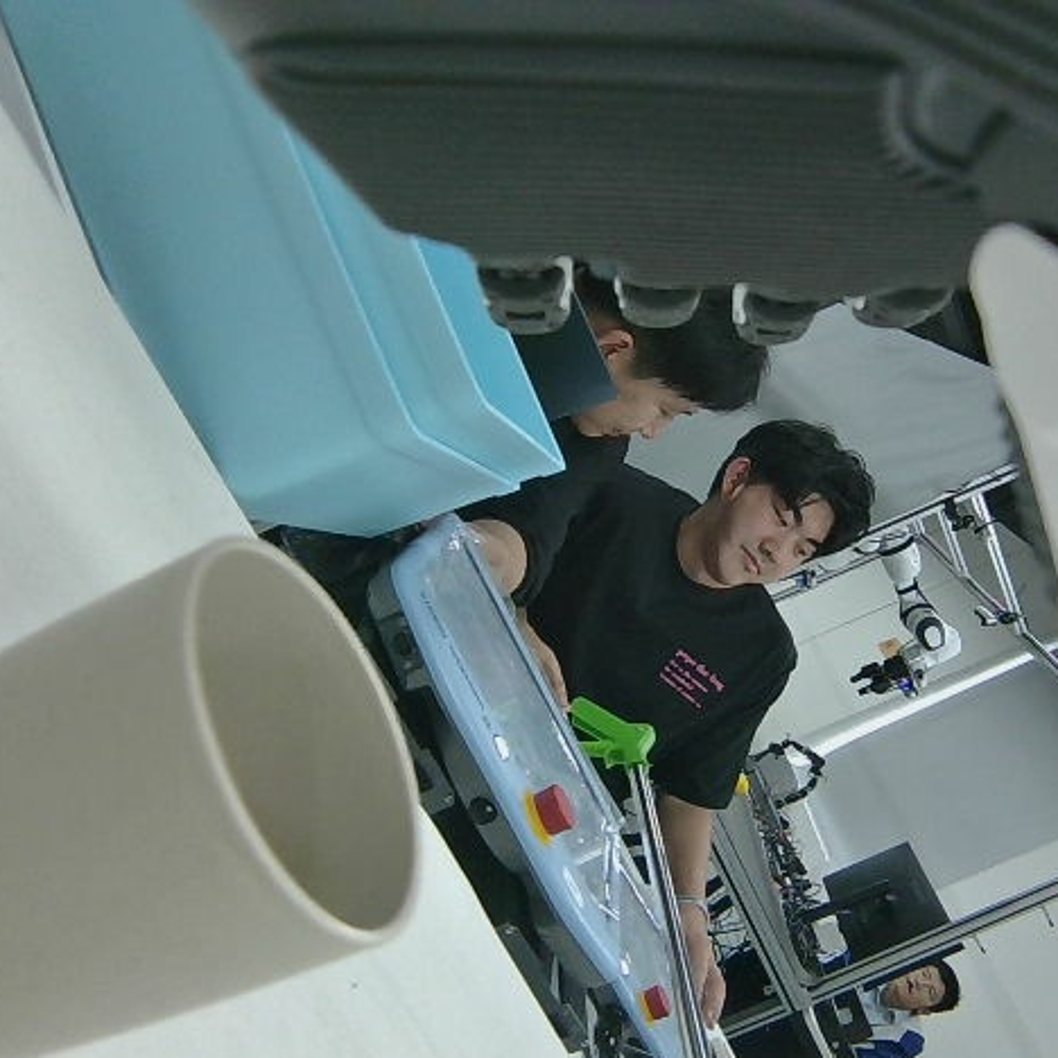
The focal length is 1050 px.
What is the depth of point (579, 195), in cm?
8.4
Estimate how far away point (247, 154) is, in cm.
44.2
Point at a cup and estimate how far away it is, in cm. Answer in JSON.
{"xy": [181, 790], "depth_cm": 15.6}
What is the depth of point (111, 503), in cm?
36.0
